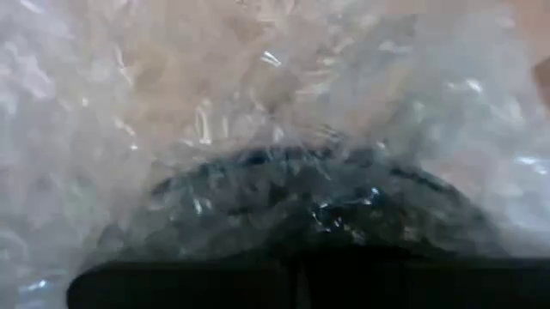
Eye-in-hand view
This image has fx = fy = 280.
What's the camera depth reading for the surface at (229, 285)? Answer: 1.4 inches or so.
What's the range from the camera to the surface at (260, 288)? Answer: 1.4 inches or so.
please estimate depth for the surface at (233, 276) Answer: That's 1.3 inches.
